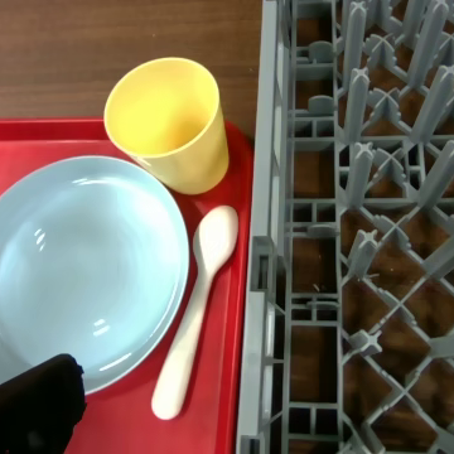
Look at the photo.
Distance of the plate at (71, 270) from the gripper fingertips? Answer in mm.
The Euclidean distance from the gripper fingertips to the plate at (71, 270) is 279 mm.
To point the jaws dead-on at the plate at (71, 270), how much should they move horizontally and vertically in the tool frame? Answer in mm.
To line the gripper up with the plate at (71, 270) in its own frame, it should move 163 mm to the left and 95 mm down.
